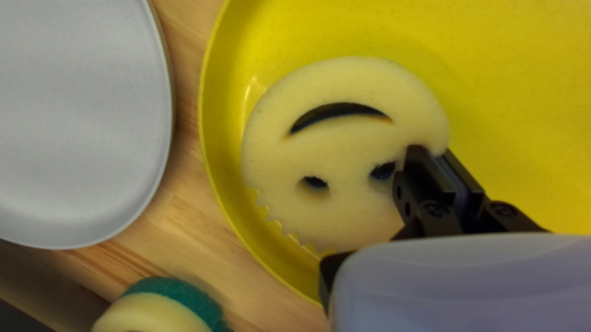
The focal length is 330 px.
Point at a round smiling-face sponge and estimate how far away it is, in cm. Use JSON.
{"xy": [344, 148], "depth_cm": 15.2}
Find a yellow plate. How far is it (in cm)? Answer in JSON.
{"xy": [517, 80], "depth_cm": 16.2}
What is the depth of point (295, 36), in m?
0.175
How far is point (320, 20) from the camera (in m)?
0.169
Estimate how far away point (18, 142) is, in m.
0.240
